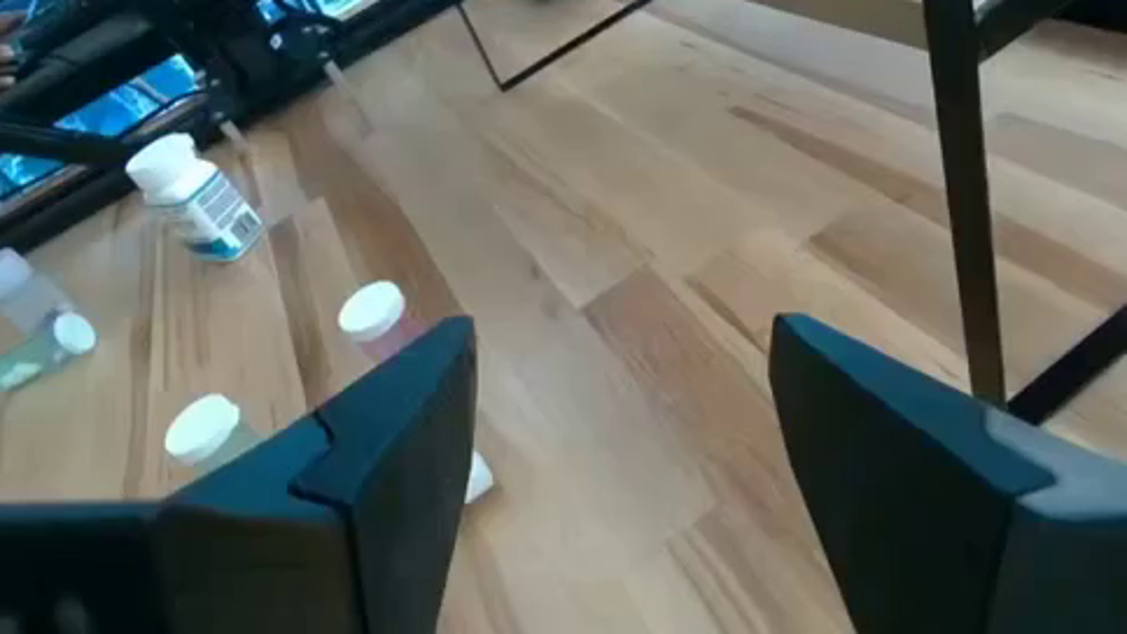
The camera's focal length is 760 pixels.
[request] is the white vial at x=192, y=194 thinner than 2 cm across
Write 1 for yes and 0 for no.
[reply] 0
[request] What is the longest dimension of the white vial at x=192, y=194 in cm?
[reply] 9.2 cm
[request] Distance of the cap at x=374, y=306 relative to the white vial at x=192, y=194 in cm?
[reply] 23.6 cm
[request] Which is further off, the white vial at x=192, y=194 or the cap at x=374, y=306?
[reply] The white vial
